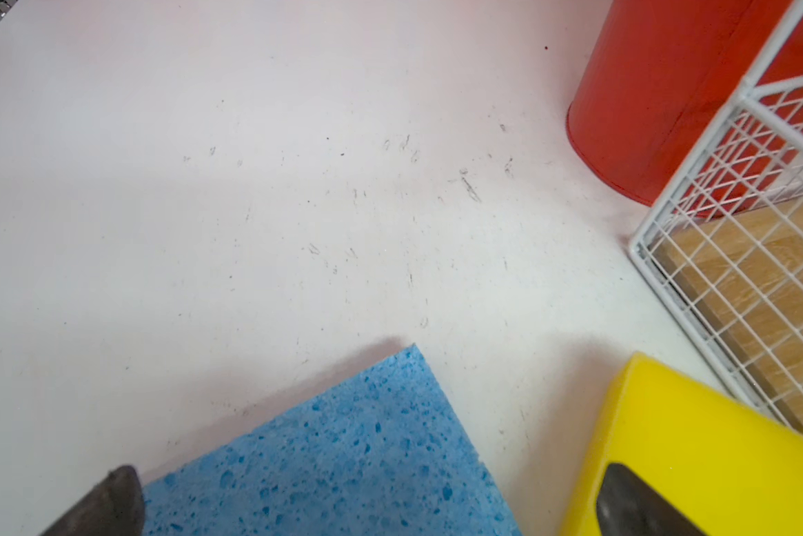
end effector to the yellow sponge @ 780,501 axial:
25mm
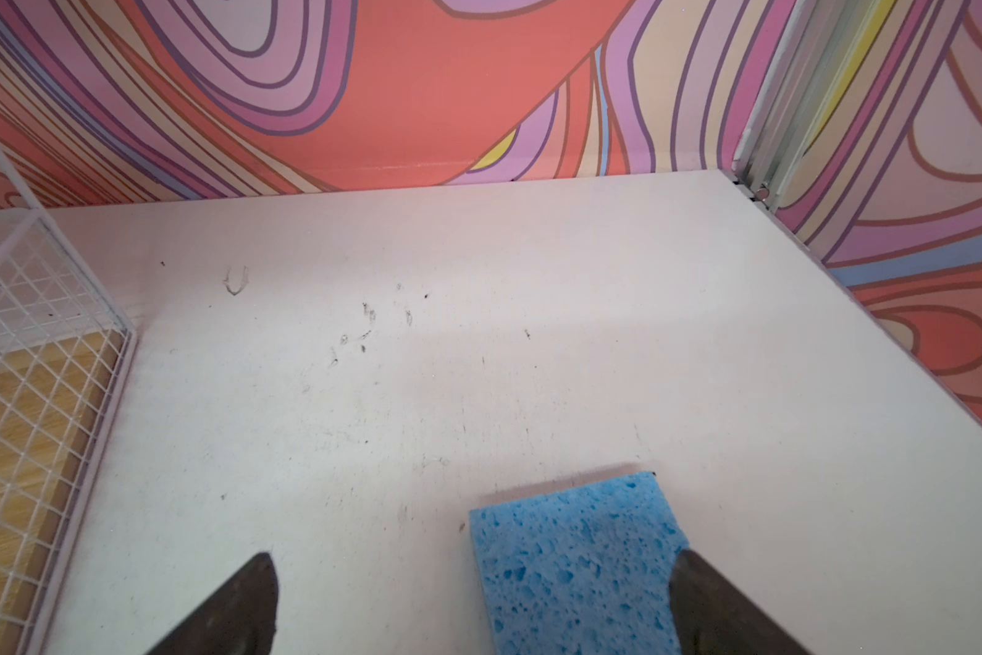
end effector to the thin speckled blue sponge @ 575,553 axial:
38mm
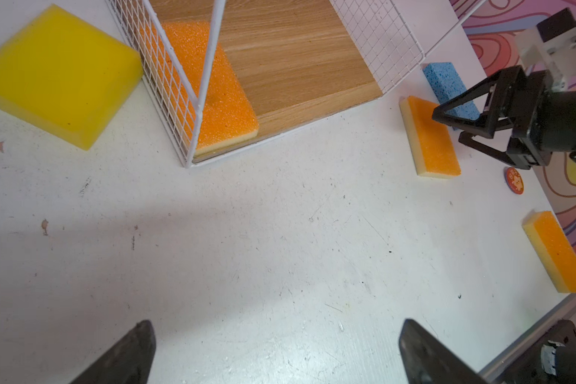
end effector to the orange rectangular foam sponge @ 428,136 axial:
299mm
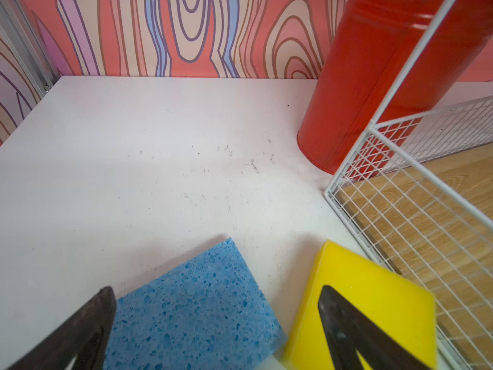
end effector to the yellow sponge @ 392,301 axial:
28mm
